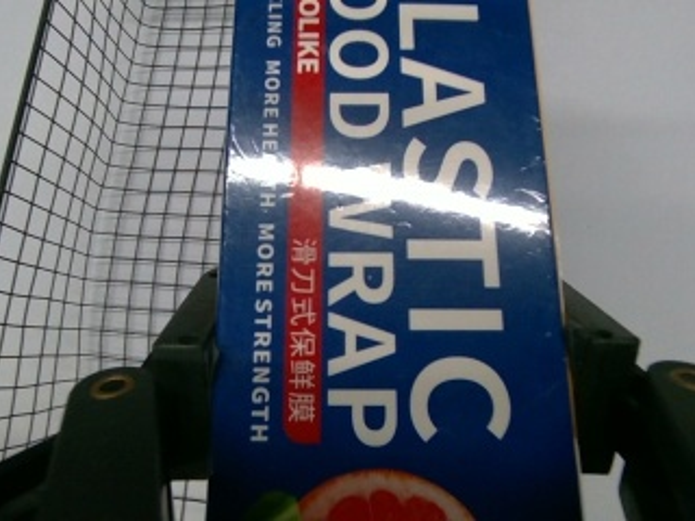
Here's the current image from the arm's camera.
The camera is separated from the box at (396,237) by 2.9 inches.
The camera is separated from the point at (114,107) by 10.9 inches.
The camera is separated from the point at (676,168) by 9.3 inches.
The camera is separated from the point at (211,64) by 10.8 inches.
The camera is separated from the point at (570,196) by 9.4 inches.
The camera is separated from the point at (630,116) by 9.6 inches.
